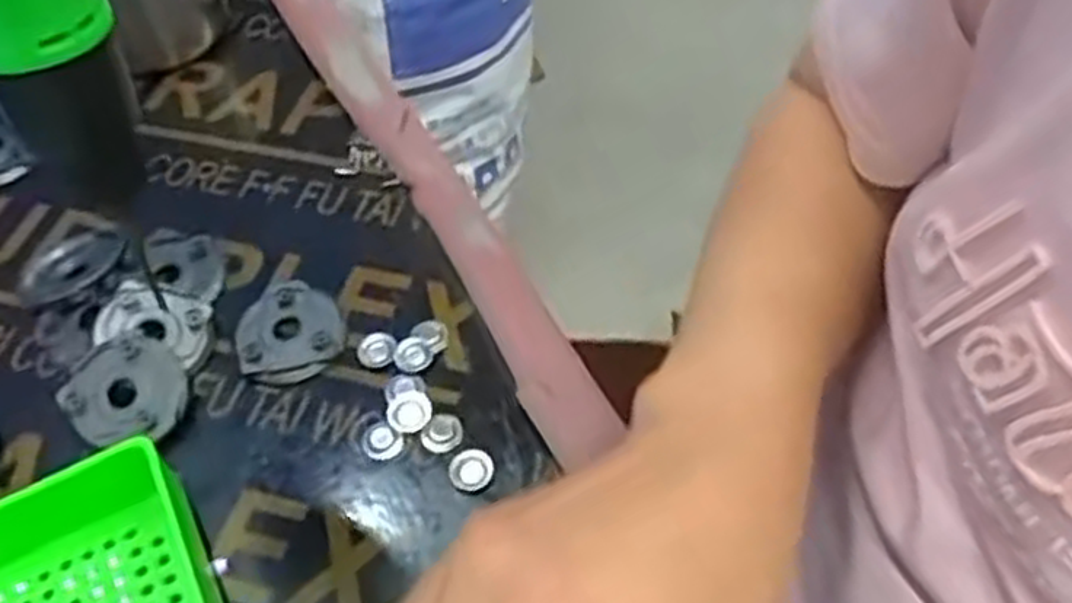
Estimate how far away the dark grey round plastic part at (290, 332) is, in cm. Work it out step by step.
Endpoints: (234, 334), (346, 333)
Real size ≈ 4.2 cm
Size in pixels = √((346 - 234)² + (334 - 333)²) = 112 px
Focal length ≈ 960 px
Depth = focal length · real size / size in pixels = 960 · 4.2 / 112 = 36.0 cm
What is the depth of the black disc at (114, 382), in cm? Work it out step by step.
Endpoints: (55, 394), (188, 394)
Real size ≈ 4.7 cm
Size in pixels = 188 - 55 = 133 px
Depth = focal length · real size / size in pixels = 960 · 4.7 / 133 = 33.9 cm
